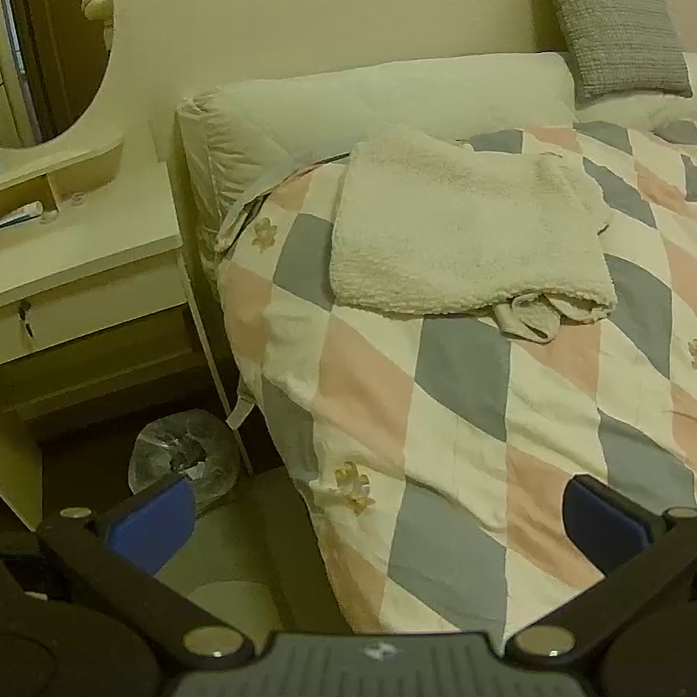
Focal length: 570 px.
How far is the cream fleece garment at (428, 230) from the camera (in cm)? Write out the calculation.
Physical size ≈ 38.7 cm
Edge pixels: (332, 217), (603, 255)
Apparent size = √((603 − 332)² + (255 − 217)²) = 274 px
Depth = focal length × physical size ÷ apparent size = 570 × 38.7 ÷ 274 = 80.5 cm
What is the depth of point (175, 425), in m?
1.288
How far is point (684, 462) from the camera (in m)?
0.621
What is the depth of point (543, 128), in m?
1.093
